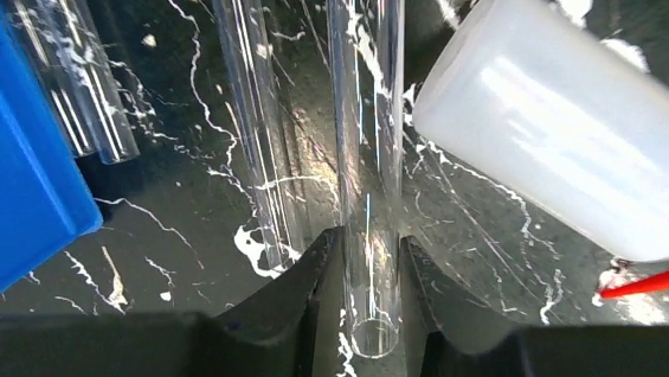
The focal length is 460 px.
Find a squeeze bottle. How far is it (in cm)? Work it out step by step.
Location: (525, 96)
Edge pixels: (561, 219), (657, 81)
Span in pixels = sqrt((657 - 561)**2 + (219 - 81)**2) = 168 px
True span ~ 5.5 cm
Distance from the camera = focal length * true span / span in pixels = 460 * 5.5 / 168 = 15.1 cm
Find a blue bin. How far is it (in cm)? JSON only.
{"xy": [49, 208], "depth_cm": 19.1}
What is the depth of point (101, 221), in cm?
21.7
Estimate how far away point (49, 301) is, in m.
0.24
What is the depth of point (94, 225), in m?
0.21
